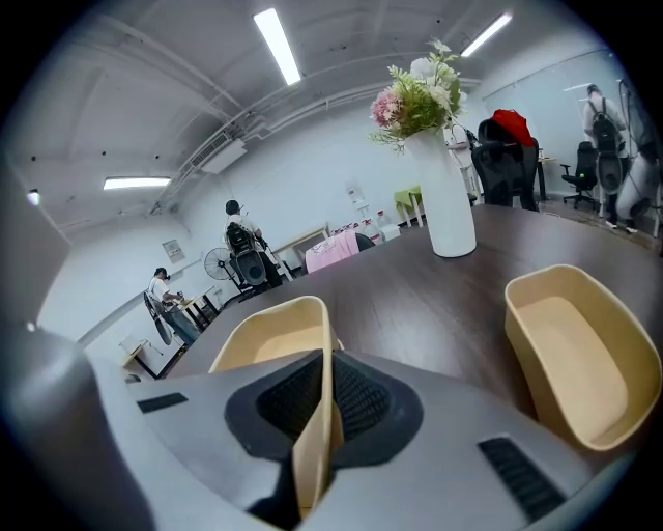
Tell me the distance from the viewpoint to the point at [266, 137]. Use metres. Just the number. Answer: 2.26
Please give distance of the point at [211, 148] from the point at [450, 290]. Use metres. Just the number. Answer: 3.40
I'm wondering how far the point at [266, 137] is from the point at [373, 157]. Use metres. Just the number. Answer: 2.03
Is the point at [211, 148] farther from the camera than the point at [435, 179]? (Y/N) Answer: Y
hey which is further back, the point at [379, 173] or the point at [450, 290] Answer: point at [379, 173]
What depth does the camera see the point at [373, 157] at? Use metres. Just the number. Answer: 2.50
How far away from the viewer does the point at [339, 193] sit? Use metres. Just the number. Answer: 2.79
